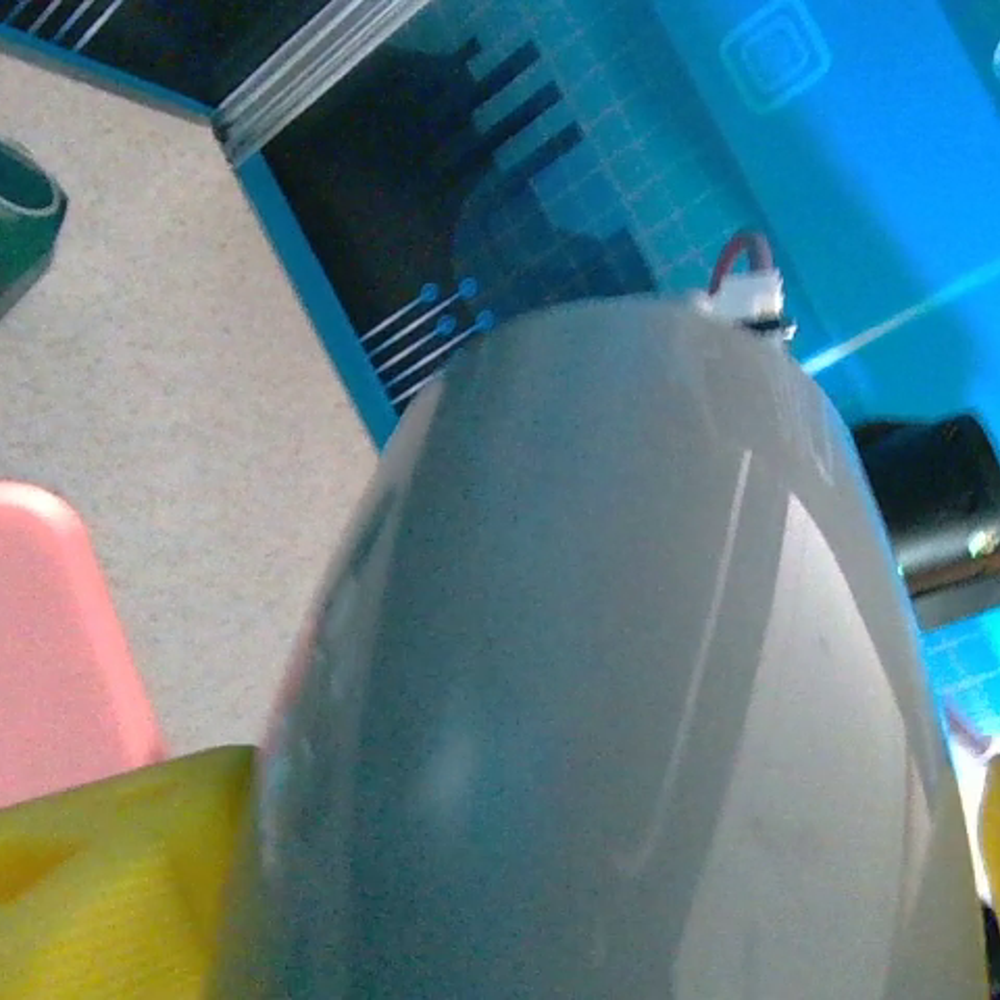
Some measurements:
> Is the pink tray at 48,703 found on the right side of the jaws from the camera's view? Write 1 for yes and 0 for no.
0
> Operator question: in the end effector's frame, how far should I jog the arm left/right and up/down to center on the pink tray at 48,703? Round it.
30 centimeters to the left and 21 centimeters down.
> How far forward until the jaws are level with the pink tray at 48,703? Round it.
25 centimeters.
